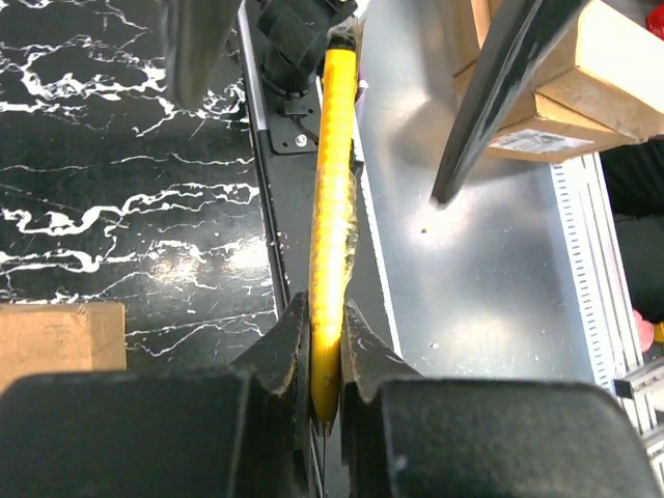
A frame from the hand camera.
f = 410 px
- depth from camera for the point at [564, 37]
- ~42.0 cm.
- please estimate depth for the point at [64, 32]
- ~41.0 cm.
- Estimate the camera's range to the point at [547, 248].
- ~62.5 cm.
